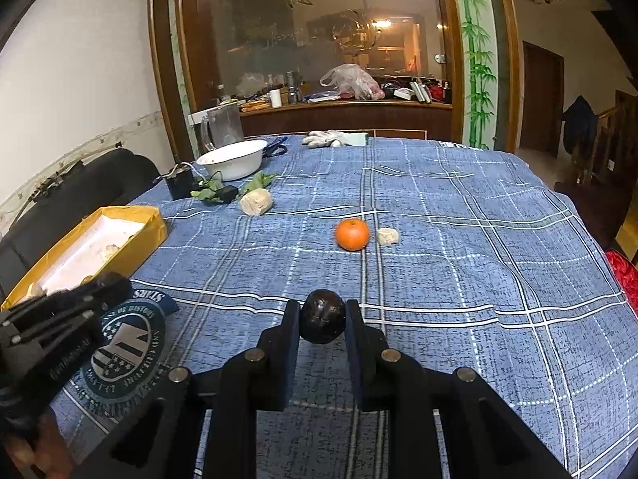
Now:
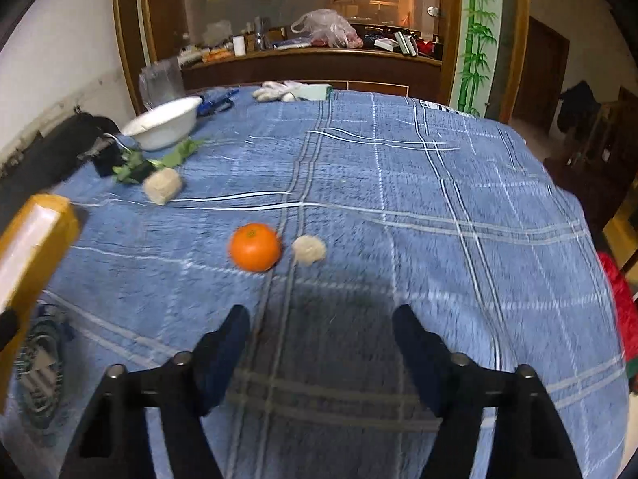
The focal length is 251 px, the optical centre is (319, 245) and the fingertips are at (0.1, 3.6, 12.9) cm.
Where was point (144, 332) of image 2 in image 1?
[268, 293]
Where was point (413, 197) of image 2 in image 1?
[445, 207]
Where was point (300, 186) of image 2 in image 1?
[367, 204]
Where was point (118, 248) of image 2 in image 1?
[219, 245]
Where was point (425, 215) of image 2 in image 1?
[456, 216]
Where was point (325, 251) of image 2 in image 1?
[397, 237]
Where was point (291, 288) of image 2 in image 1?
[380, 258]
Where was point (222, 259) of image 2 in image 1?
[325, 245]
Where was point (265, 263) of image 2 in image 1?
[362, 244]
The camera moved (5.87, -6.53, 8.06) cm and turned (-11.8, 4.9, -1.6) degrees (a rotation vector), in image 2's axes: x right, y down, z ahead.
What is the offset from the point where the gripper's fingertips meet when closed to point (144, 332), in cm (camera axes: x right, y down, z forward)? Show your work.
Match in image 1: (268, 293)
Lens distortion: too large to triangulate
Depth by eye ~ 13.8 cm
Right of the camera ~ -12.4 cm
Down from the camera ~ 6.2 cm
From the fingertips = (right, down, depth) - fingertips = (-12.4, 6.2, 13.8) - (0.1, 3.6, 12.9) = (-12.5, 2.6, 0.9) cm
Between the fingers? no
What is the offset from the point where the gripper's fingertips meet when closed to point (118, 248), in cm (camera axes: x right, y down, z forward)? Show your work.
Match in image 1: (219, 245)
Lens distortion: too large to triangulate
Depth by eye ~ 19.1 cm
Right of the camera ~ -20.2 cm
Down from the camera ~ 0.3 cm
From the fingertips = (right, down, depth) - fingertips = (-20.2, 0.3, 19.1) - (0.1, 3.6, 12.9) = (-20.3, -3.3, 6.2) cm
Between the fingers? no
